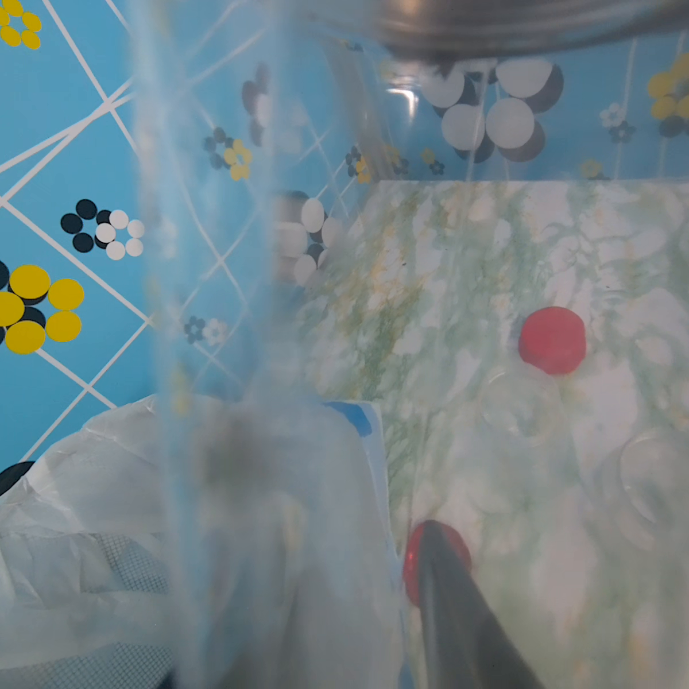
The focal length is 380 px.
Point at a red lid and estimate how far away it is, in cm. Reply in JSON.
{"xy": [553, 331], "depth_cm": 43.7}
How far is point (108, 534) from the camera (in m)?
0.291
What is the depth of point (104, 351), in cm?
48.2
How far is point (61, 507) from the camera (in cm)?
26.2
